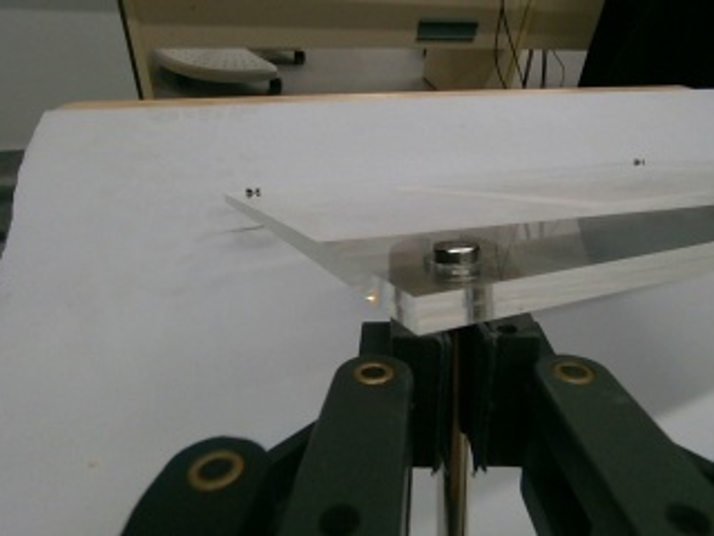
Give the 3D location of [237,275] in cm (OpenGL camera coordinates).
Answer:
(-6.4, -0.4, -26.9)

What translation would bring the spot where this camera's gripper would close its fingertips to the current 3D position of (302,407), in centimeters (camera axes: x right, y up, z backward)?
(-4.2, -5.3, -9.9)

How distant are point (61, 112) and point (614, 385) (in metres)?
0.43

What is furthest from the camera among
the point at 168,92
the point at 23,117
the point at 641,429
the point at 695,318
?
the point at 168,92

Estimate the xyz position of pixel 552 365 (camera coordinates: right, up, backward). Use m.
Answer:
(0.030, -0.015, -0.073)

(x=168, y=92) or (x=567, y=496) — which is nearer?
(x=567, y=496)

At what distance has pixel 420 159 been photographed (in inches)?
15.04

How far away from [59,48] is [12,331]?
1.18 meters

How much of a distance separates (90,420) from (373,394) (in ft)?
0.58

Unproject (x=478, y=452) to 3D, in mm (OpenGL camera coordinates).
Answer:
(21, -31, -81)

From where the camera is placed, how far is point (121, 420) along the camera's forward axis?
20.2 centimetres

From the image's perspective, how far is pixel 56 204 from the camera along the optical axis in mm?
302

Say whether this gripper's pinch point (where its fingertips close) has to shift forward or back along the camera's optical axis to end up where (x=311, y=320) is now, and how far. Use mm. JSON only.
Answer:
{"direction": "forward", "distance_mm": 137}

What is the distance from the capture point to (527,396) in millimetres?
76

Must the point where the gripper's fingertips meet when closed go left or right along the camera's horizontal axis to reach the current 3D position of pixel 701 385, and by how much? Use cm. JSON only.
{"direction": "right", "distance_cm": 15.9}

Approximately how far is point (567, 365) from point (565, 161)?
37.8cm

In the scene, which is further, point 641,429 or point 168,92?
point 168,92

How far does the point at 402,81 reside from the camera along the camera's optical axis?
6.774 ft

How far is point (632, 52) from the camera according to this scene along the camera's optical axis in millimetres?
1294

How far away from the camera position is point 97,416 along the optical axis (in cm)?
20.3

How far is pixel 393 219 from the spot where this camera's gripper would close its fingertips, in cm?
19.7

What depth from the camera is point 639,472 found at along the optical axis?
5.1cm

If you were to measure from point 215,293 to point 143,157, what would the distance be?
0.484 feet

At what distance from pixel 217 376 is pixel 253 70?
172.3 centimetres

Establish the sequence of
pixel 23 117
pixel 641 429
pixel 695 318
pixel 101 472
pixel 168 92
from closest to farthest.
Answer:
pixel 641 429, pixel 101 472, pixel 695 318, pixel 23 117, pixel 168 92

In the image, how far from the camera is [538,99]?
50.6 cm

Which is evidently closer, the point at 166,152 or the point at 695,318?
the point at 695,318
